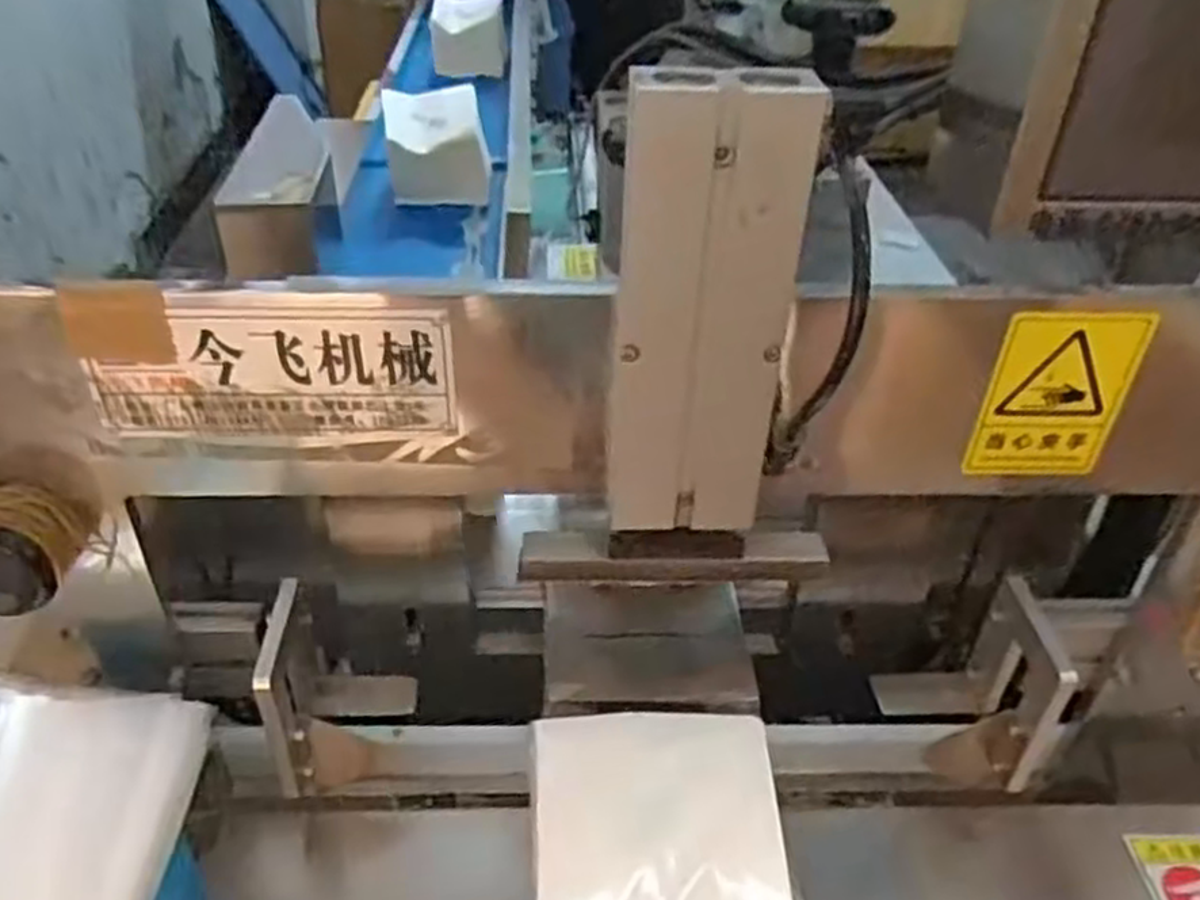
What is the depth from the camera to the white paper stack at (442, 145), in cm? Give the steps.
Edge pixels: (437, 89), (437, 205)
Actual span parallel to the image plane ≈ 14.6 cm
Apparent span = 205 − 89 = 116 px
Focal length ≈ 950 px
Distance = focal length × actual span / apparent span = 950 × 14.6 / 116 = 119.6 cm
